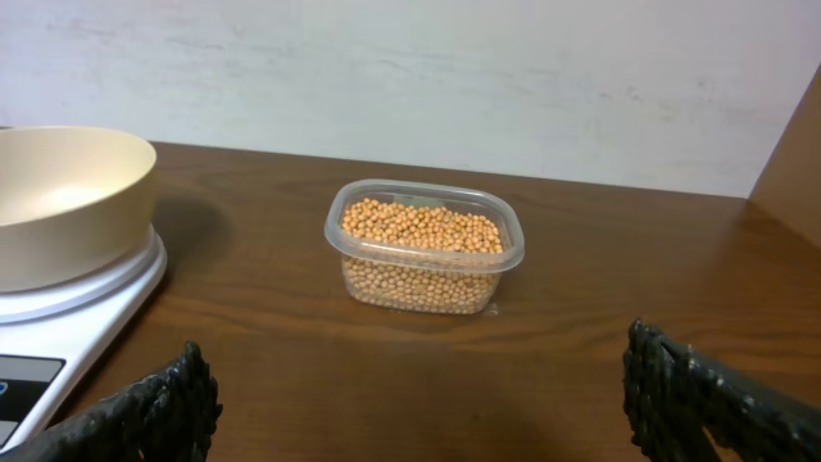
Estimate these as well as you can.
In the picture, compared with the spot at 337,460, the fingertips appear higher.
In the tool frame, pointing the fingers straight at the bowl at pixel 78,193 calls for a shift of 11.3 inches to the left and 2.0 inches down.
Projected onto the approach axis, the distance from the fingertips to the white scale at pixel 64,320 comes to 6.0 inches.
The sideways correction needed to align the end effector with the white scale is 9.0 inches to the left.
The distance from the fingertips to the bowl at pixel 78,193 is 15.5 inches.
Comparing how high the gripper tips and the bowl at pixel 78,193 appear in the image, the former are lower.
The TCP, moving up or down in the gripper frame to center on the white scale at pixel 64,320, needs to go 3.9 inches down.
